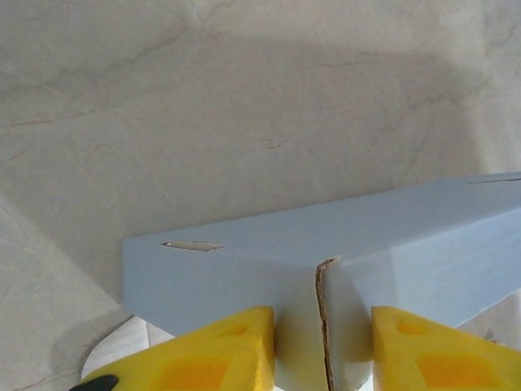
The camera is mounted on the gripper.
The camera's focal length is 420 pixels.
Looking at the image, is the paper box at x=438, y=249 situated on the gripper's left or right?
1: left 2: right
Answer: 2: right
How far must the end effector move forward until its tips are level with the paper box at x=438, y=249?
1: 1 cm 2: 2 cm
Answer: 2: 2 cm
